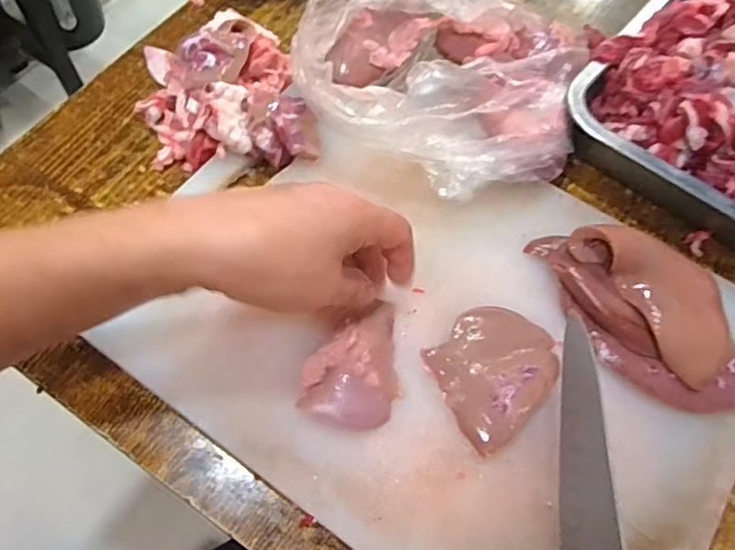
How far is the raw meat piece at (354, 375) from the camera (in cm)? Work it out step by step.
Edge pixels: (382, 303), (382, 426)
True size ≈ 7.4 cm
Size in the image = 426 − 303 = 123 px
Focal length ≈ 560 px
Depth = focal length × true size ÷ size in the image = 560 × 7.4 ÷ 123 = 33.7 cm
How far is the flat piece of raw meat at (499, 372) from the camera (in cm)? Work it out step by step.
Edge pixels: (458, 427), (553, 339)
True size ≈ 7.9 cm
Size in the image = √((553 − 458)² + (427 − 339)²) = 129 px
Depth = focal length × true size ÷ size in the image = 560 × 7.9 ÷ 129 = 34.3 cm
